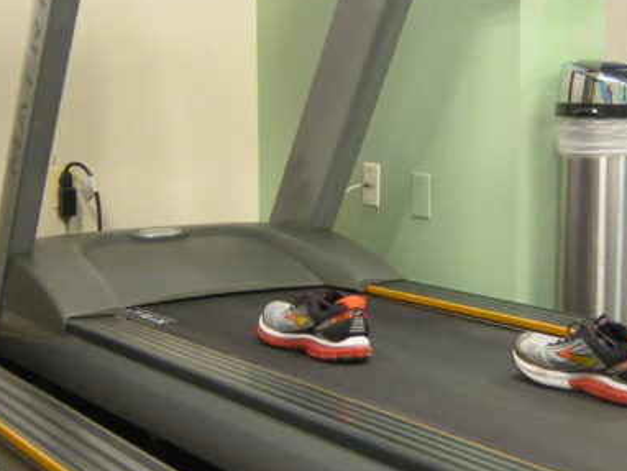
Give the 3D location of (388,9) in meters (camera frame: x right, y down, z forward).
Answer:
(0.19, -0.58, 2.75)

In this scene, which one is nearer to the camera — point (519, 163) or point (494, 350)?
point (494, 350)

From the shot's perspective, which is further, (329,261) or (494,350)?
(329,261)

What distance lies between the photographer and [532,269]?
9.29ft

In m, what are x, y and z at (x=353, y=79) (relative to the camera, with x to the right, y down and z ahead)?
(0.11, -0.41, 2.82)

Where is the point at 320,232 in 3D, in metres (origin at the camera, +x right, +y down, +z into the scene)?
(0.02, -0.01, 2.92)

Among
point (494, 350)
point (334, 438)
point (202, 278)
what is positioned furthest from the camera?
point (202, 278)

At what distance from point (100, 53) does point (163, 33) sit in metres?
0.21

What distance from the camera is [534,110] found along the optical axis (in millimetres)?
2768

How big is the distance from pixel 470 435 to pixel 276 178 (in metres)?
2.15

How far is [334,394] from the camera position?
1.78 m

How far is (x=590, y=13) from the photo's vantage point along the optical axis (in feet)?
9.26

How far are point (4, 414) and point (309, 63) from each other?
6.34ft

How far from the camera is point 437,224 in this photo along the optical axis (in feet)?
10.1

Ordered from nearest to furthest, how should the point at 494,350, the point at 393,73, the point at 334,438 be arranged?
the point at 334,438 → the point at 494,350 → the point at 393,73

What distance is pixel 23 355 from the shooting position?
96.1 inches

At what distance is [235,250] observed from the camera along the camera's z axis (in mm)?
2823

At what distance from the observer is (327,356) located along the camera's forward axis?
2.03 m

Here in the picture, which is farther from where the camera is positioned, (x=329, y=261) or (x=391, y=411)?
(x=329, y=261)

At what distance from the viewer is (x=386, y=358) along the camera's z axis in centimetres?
205

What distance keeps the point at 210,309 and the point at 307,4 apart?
4.16 ft

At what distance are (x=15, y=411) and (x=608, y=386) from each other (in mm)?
955

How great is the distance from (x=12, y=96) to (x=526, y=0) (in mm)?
1506
